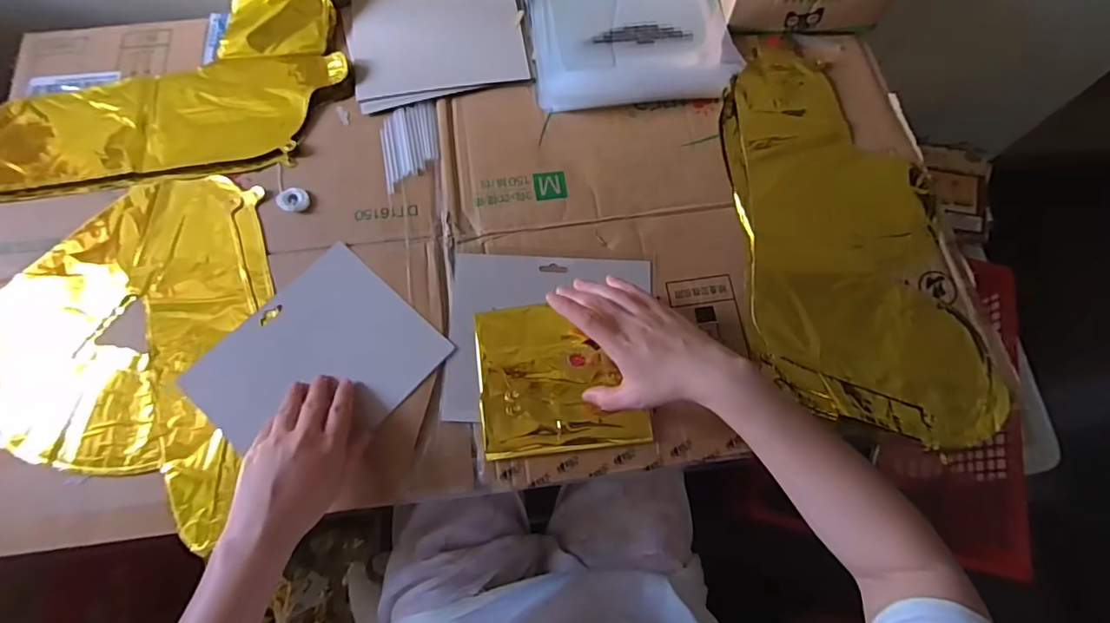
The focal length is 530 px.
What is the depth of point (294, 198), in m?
0.535
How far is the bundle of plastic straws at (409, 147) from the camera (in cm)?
56.5
